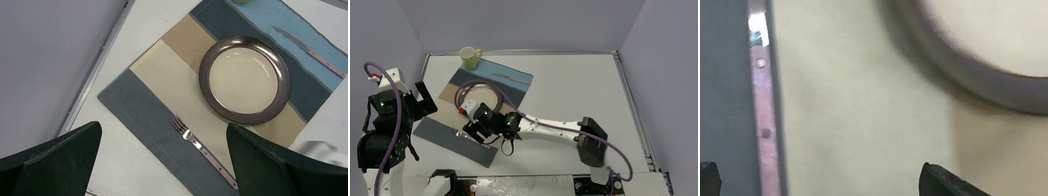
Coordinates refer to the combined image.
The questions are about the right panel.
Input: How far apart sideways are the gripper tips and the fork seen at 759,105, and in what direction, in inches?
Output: Left 1.6 in.
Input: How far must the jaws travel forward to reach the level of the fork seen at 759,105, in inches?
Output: 4.4 in.
